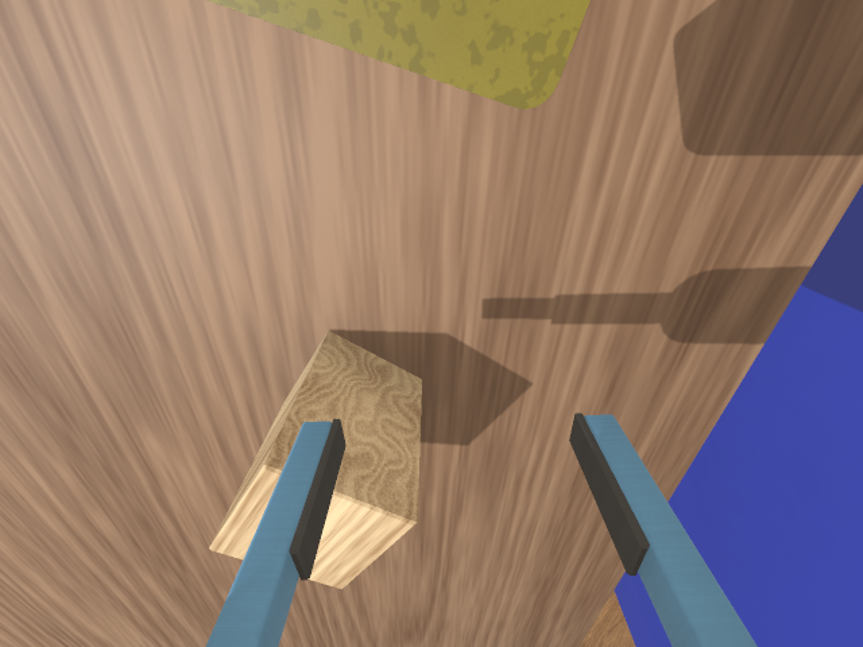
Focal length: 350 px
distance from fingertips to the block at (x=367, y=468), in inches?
1.8
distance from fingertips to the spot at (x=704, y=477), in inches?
17.0
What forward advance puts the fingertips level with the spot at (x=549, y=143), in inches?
3.0
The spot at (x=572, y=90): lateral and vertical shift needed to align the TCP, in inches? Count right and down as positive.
[1.7, -3.4]
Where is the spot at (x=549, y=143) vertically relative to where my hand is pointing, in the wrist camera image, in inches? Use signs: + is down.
-2.7
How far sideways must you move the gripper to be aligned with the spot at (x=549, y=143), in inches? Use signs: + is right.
1.5
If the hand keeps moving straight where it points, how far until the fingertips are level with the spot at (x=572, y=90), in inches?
3.0
